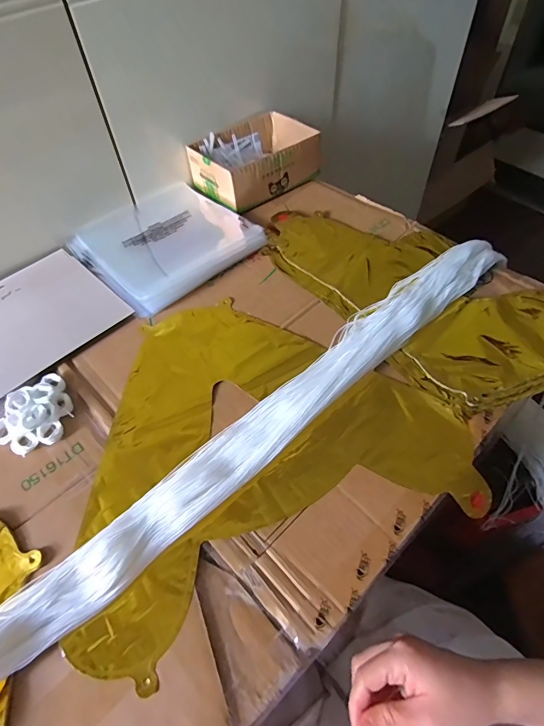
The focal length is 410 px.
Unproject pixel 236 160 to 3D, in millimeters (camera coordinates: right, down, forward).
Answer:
(-60, -337, 678)

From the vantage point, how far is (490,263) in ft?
1.834

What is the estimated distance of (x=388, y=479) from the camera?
39.5cm

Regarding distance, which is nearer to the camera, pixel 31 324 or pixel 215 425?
pixel 215 425

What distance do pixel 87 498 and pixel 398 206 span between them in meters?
1.394

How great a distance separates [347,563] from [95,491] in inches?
9.52

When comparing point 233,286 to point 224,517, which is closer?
point 224,517

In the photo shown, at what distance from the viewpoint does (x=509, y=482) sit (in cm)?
61.5

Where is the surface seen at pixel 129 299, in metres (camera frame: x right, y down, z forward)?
(-0.186, -0.083, 0.533)

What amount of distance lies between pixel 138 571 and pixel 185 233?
0.460 m

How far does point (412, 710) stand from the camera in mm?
293

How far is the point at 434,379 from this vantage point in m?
0.453

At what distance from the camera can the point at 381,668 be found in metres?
0.308

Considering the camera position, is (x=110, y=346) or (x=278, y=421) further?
(x=110, y=346)

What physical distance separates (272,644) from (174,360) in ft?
0.968

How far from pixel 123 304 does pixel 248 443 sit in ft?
0.881

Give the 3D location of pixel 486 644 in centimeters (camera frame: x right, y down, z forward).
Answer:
(24.1, 31.7, 45.9)

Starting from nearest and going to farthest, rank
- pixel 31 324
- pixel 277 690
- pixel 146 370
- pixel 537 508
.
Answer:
pixel 277 690, pixel 146 370, pixel 31 324, pixel 537 508

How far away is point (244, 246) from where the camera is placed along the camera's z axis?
58.8cm

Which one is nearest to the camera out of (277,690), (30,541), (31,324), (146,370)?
(277,690)

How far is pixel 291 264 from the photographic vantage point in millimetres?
571

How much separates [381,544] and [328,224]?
17.91 inches

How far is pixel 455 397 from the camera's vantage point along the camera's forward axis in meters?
0.440
